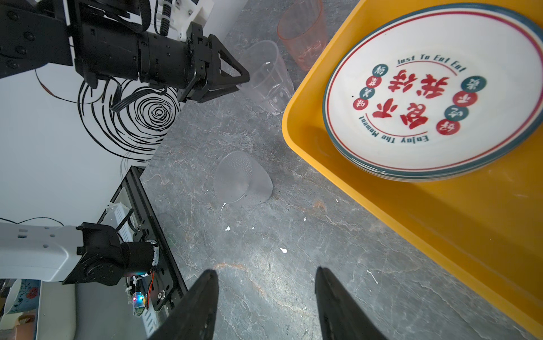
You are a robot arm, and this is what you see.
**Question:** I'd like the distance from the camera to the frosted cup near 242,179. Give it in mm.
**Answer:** 261mm.

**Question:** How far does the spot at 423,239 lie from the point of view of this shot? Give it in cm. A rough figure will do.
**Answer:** 15cm.

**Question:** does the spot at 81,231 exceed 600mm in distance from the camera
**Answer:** No.

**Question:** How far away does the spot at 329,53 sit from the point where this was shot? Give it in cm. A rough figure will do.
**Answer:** 26cm.

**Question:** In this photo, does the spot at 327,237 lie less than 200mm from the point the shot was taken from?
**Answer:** No.

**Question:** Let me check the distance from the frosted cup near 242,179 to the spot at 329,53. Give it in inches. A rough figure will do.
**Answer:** 8in.

